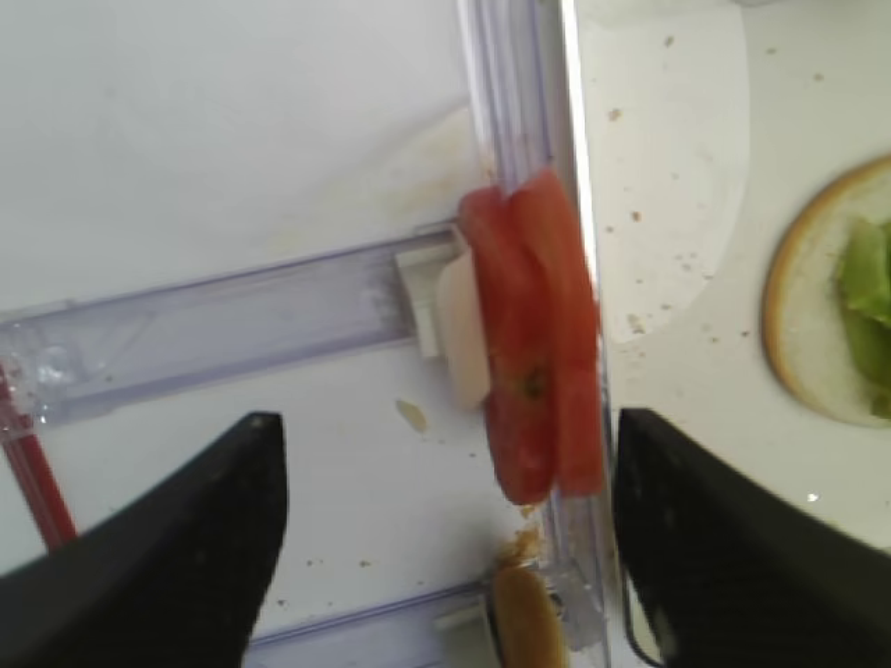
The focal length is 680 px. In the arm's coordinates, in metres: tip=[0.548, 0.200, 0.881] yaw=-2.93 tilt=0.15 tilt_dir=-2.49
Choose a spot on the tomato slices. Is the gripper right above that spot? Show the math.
Tomato slices: at (536, 336)
Going straight down, the gripper lands at: (416, 338)
Error right in the image ≈ 0.028 m
Error up in the image ≈ 0.004 m
Image right, in the arm's axes = (cos(yaw), sin(yaw)) = (cos(-2.93), sin(-2.93)) = (-0.978, -0.210)
Image up, in the arm's axes = (-sin(yaw), cos(yaw)) = (0.210, -0.978)
Move = error right × image right + error up × image up = 0.028 × (-0.978, -0.210) + 0.004 × (0.210, -0.978) = (-0.027, -0.010) m
Goal = tip + move = (0.548, 0.200) + (-0.027, -0.010) = (0.521, 0.190) m
Length of the move = √((-0.027)² + (-0.010)²) = 0.029 m
Lined up (within 0.02 m)? 0.029 ≥ 0.02, so no
